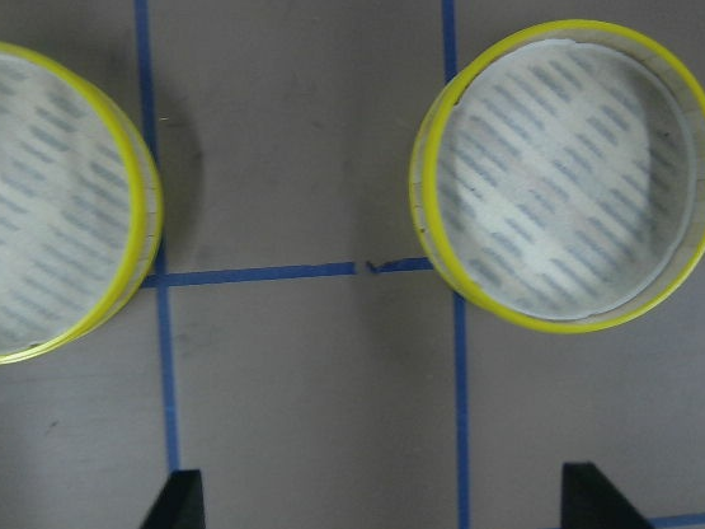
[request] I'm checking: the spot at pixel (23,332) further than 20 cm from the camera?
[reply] yes
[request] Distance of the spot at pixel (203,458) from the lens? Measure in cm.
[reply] 47.8 cm, roughly.
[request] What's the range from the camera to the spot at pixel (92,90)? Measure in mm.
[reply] About 389 mm from the camera.
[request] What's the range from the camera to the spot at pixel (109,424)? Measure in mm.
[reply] Roughly 469 mm.
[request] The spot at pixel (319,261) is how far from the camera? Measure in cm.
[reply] Looks like 47.1 cm.
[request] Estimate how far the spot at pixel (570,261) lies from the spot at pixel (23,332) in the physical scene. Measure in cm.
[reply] 41.9 cm or so.
